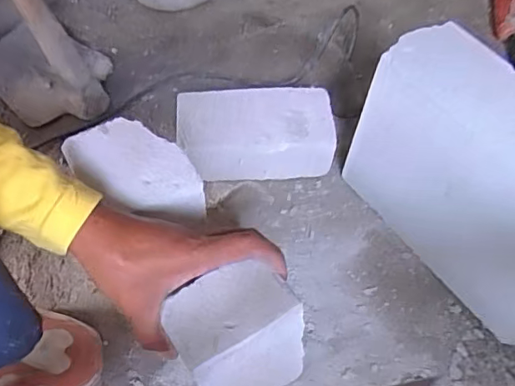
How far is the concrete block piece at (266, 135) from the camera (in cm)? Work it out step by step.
Edges: (176, 139), (336, 131)
Actual size ~ 21.5 cm
Size in the image = sqrt((336 - 176)**2 + (139 - 131)**2) = 160 px
Focal length ~ 510 px
Depth = focal length * actual size / size in the image = 510 * 21.5 / 160 = 68.5 cm
